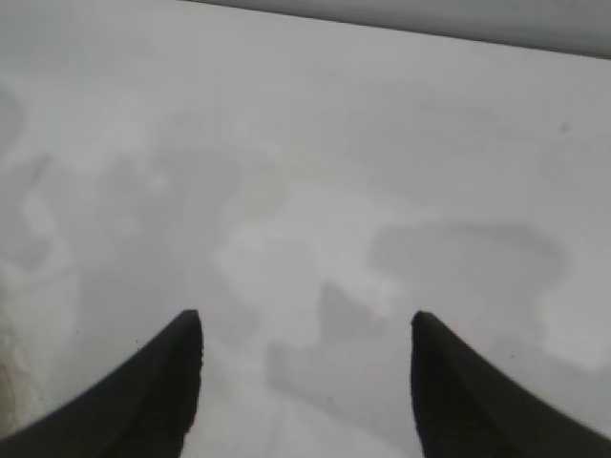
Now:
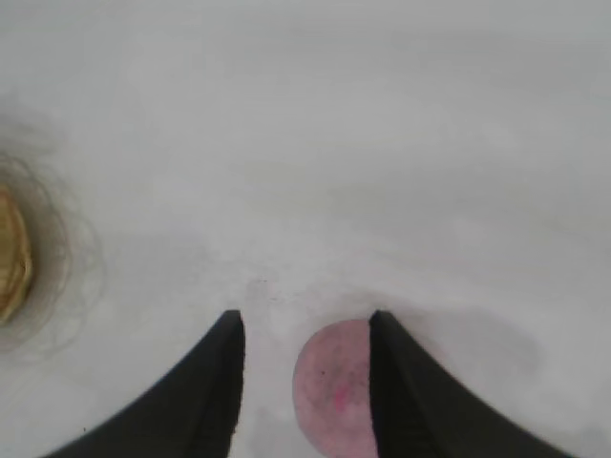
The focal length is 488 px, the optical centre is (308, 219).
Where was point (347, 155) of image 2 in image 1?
[339, 350]
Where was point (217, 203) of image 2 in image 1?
hidden
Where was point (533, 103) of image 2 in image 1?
[569, 318]
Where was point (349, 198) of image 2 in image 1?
[341, 411]
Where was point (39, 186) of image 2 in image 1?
out of view
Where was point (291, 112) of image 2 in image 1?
[275, 280]
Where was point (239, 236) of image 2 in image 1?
[215, 437]
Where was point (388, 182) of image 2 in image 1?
[387, 398]
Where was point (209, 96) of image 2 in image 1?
[182, 245]
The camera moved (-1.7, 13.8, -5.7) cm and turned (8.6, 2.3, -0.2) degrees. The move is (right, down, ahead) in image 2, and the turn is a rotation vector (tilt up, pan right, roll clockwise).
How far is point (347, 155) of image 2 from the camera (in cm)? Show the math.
Same point in image 1: (339, 350)
Lens distortion: small
Without the rotation = (339, 350) rotated by (-8.6, -2.3, 0.2) degrees = (320, 432)
Disparity in y = 432 − 155 = 277 px
Pixels from centre = 432 − 219 = 213 px
Depth = (focal length × move down − pixels from centre × move ahead) ÷ disparity = (488 × 13.8 − 213 × (-5.7)) ÷ 277 = (6734.4 − (-1214.1)) ÷ 277 = 7948.5 ÷ 277 = 28.7 cm
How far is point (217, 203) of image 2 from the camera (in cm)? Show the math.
Same point in image 1: hidden, so can't triangulate
Estimated depth ≈ 29.8 cm
